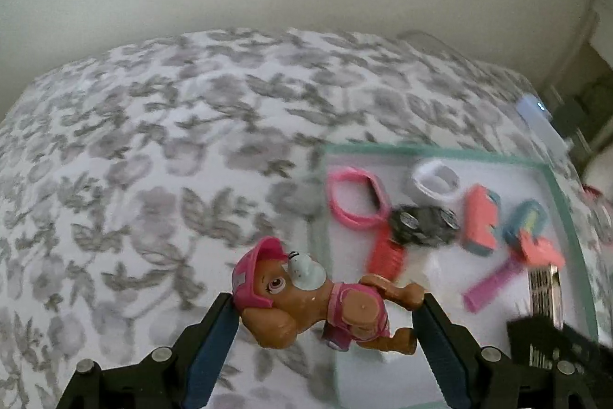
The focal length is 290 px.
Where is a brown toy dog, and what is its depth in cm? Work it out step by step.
Location: (282, 292)
Endpoints: (233, 286), (385, 309)
Apparent size = sqrt((385 - 233)**2 + (309 - 286)**2) = 154 px
Real size ~ 5.5 cm
Distance = focal length * real size / apparent size = 290 * 5.5 / 154 = 10.4 cm
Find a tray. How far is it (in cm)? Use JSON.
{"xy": [367, 376], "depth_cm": 19.7}
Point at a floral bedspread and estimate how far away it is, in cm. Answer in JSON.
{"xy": [114, 200], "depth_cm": 25.2}
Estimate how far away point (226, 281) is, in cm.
22.7
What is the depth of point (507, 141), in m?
0.326
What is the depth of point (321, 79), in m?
0.348
